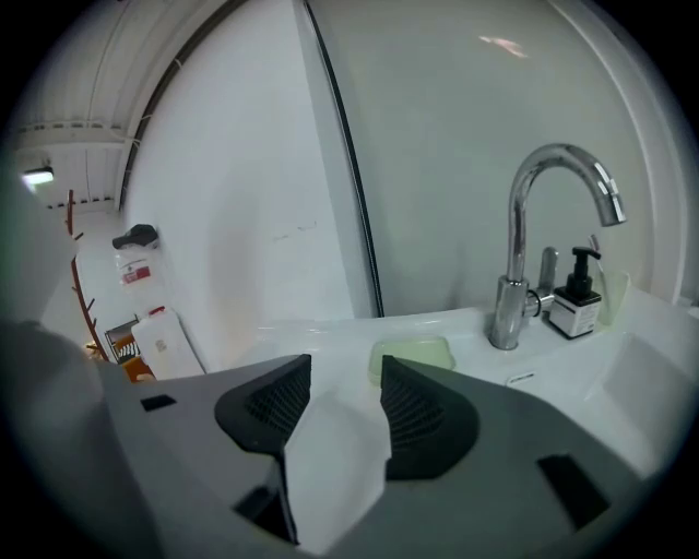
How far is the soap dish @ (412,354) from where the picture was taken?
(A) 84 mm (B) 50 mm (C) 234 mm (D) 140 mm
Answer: C
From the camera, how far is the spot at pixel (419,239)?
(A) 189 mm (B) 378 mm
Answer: B
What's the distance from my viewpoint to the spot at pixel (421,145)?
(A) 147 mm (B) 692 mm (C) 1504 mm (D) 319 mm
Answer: D
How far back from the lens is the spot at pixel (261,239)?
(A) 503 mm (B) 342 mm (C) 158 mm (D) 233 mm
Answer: B
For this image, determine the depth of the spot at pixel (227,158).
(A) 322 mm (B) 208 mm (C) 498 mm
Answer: A
